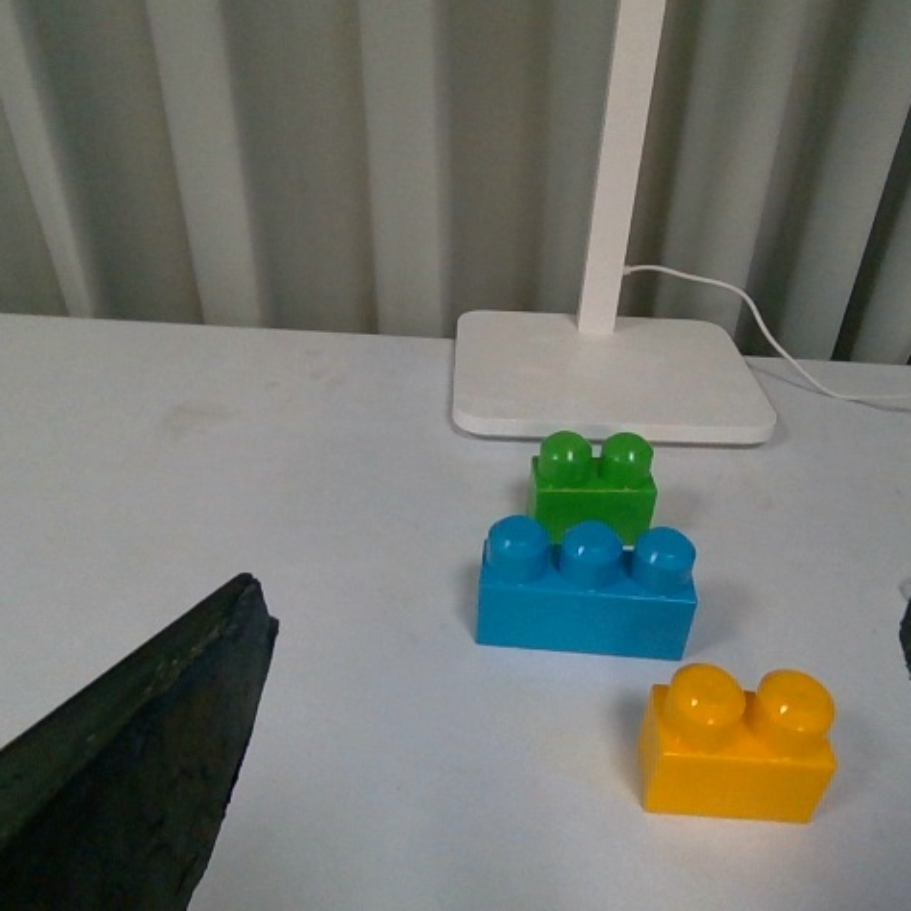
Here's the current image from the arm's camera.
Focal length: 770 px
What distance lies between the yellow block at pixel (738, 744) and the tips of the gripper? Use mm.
200 mm.
